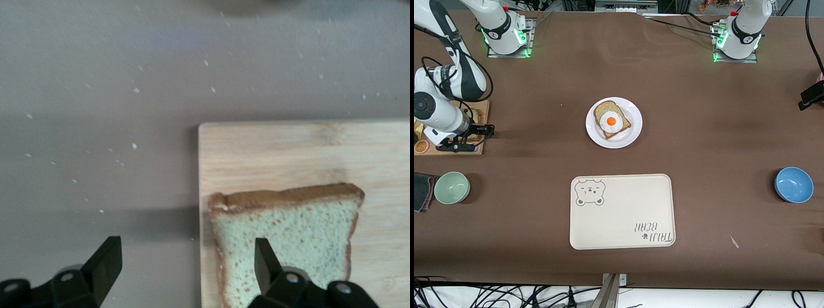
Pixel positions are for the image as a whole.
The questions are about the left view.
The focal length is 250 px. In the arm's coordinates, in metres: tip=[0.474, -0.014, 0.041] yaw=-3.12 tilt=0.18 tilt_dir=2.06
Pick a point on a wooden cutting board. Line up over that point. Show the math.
Wooden cutting board: at (269, 154)
Spot straight below the gripper: (188, 211)
Error right in the picture ≈ 0.062 m
Error up in the picture ≈ 0.052 m
Picture right, in the arm's axes = (cos(yaw), sin(yaw)) = (cos(-3.12), sin(-3.12)) = (-1.000, -0.022)
Picture up, in the arm's axes = (-sin(yaw), cos(yaw)) = (0.022, -1.000)
Move = error right * picture right + error up * picture up = 0.062 * (-1.000, -0.022) + 0.052 * (0.022, -1.000) = (-0.061, -0.053) m
Goal = tip + move = (0.474, -0.014) + (-0.061, -0.053) = (0.413, -0.067) m
Length of the move = sqrt((-0.061)^2 + (-0.053)^2) = 0.081 m
Lined up to begin with (within 0.02 m)? 0.081 >= 0.02, so no
